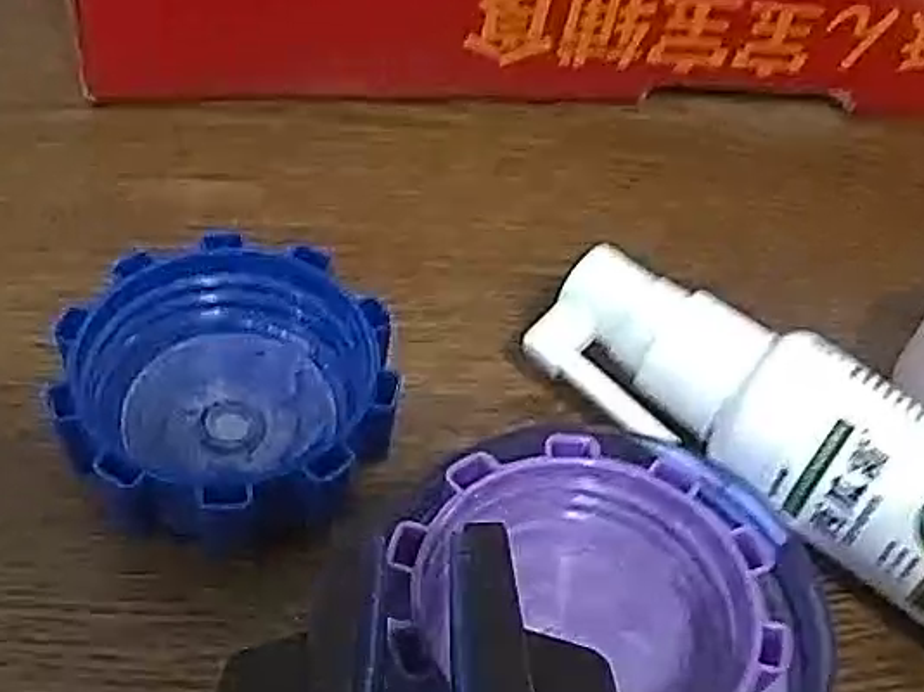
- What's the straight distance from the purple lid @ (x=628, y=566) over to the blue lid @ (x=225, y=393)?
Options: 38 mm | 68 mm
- 68 mm
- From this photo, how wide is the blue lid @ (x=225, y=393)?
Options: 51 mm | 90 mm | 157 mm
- 51 mm
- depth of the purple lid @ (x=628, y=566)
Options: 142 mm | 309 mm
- 142 mm
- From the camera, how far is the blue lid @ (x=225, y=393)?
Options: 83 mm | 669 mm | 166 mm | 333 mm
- 166 mm
